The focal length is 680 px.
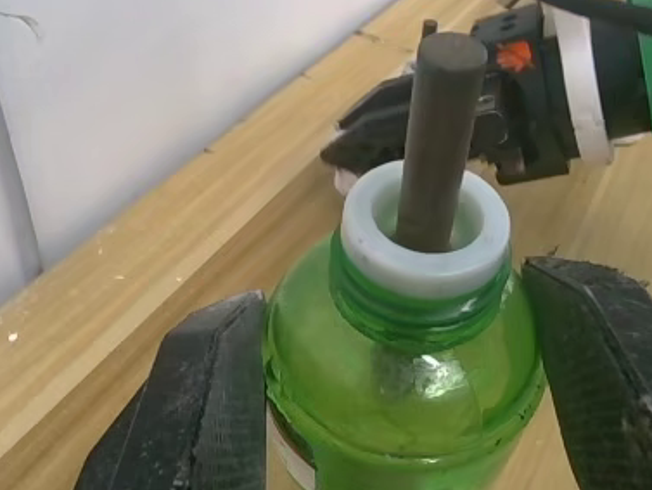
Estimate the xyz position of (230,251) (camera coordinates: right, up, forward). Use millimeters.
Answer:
(-40, -3, 288)

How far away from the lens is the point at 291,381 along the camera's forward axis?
95 millimetres

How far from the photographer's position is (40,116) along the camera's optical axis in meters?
0.272

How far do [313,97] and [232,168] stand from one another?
0.274 feet

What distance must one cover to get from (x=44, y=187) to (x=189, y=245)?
66mm

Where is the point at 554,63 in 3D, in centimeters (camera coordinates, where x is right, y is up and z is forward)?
(8.0, 6.3, 23.7)

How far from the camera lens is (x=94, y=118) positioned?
0.298 metres

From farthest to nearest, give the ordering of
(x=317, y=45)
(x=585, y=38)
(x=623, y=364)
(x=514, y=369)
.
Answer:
1. (x=317, y=45)
2. (x=585, y=38)
3. (x=514, y=369)
4. (x=623, y=364)

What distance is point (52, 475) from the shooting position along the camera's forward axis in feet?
0.700

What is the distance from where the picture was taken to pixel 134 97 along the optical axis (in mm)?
314

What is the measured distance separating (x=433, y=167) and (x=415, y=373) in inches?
1.11

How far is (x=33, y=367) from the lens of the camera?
24.0 centimetres

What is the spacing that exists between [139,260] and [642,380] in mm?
241

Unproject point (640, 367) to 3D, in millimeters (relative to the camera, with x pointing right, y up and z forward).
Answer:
(32, -12, 67)

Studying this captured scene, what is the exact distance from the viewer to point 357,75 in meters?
0.415

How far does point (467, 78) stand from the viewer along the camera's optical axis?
69 millimetres

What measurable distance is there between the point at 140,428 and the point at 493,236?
0.046m

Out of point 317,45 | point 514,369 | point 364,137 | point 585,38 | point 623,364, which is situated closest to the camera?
point 623,364

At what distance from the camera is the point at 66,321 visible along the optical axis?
0.839 feet

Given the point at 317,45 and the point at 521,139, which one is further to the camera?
the point at 317,45

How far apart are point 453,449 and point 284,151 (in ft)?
0.883

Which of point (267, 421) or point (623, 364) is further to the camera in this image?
point (267, 421)

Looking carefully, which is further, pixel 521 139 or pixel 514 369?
pixel 521 139
